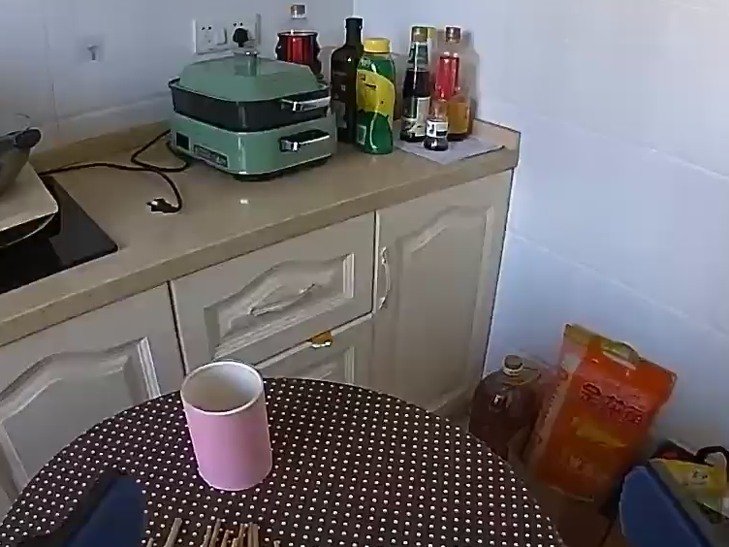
Q: Within the frame, could more equal-width items be lined up side by side to the left of the oil jug at (510,402) than to its right? Format: JSON
A: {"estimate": "yes"}
Q: To stretch a string straight from the camera to one object, which needs the shorter string, the upright pink cup at (229,427) or the oil jug at (510,402)? Format: JSON
A: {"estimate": "the upright pink cup"}
Q: In a horizontally flipped copy of this photo, which side of the oil jug at (510,402) would the upright pink cup at (229,427) be on: right or left? Format: JSON
A: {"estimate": "right"}
Q: If the gripper always grabs whichever remaining object is closest to the camera, would it grab the oil jug at (510,402) earlier than the upright pink cup at (229,427)? Format: JSON
A: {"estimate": "no"}
